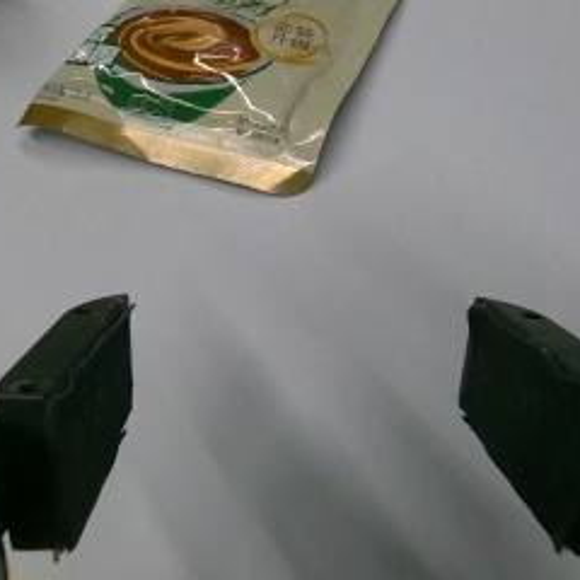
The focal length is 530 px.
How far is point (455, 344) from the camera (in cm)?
13.3
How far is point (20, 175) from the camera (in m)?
0.207
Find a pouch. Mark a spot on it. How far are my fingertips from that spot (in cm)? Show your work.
Where the fingertips would meet: at (287, 320), depth ≈ 11.2 cm
Pouch: at (218, 83), depth ≈ 18.1 cm
Forward = object depth − fingertip depth = 18.1 − 11.2 = 6.9 cm
Right of the fingertips ≈ -1.8 cm
Down from the fingertips ≈ -7.8 cm
Straight-line distance = √(forward² + right² + down²) = √(6.9² + (-1.8)² + (-7.8)²) = 10.6 cm
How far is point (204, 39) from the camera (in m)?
0.191
